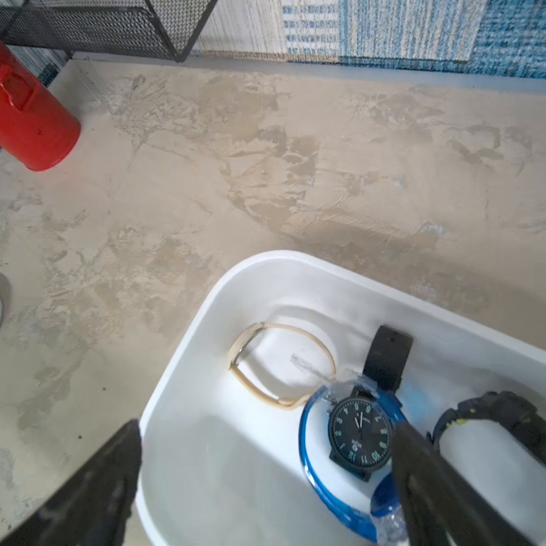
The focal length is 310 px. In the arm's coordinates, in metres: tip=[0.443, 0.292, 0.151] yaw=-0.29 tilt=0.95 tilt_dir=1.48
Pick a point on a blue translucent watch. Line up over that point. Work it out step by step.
Blue translucent watch: at (358, 438)
Going straight down, the gripper lands at: (319, 439)
Offset right in the image: about 0.026 m
Offset up in the image: about 0.001 m
Image right, in the arm's axes = (cos(yaw), sin(yaw)) = (cos(-0.29), sin(-0.29)) = (0.958, -0.286)
Image up, in the arm's axes = (-sin(yaw), cos(yaw)) = (0.286, 0.958)
Move = offset right * image right + offset up * image up = 0.026 * (0.958, -0.286) + 0.001 * (0.286, 0.958) = (0.025, -0.006) m
New position = tip + move = (0.443, 0.292) + (0.025, -0.006) = (0.468, 0.286) m
Length of the move = sqrt(0.025^2 + (-0.006)^2) = 0.026 m
Already lined up (within 0.02 m)? 0.026 >= 0.02, so no
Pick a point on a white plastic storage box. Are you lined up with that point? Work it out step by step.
White plastic storage box: at (307, 259)
Going straight down, the gripper lands at: (319, 439)
Offset right in the image: about 0.007 m, ignoring height (the point only appears left of the landing spot because of the viewpoint)
Offset up in the image: about 0.094 m
Image right, in the arm's axes = (cos(yaw), sin(yaw)) = (cos(-0.29), sin(-0.29)) = (0.958, -0.286)
Image up, in the arm's axes = (-sin(yaw), cos(yaw)) = (0.286, 0.958)
Move = offset right * image right + offset up * image up = 0.007 * (0.958, -0.286) + 0.094 * (0.286, 0.958) = (0.034, 0.088) m
New position = tip + move = (0.443, 0.292) + (0.034, 0.088) = (0.477, 0.380) m
Length of the move = sqrt(0.034^2 + 0.088^2) = 0.094 m
Lined up (within 0.02 m)? 0.094 >= 0.02, so no
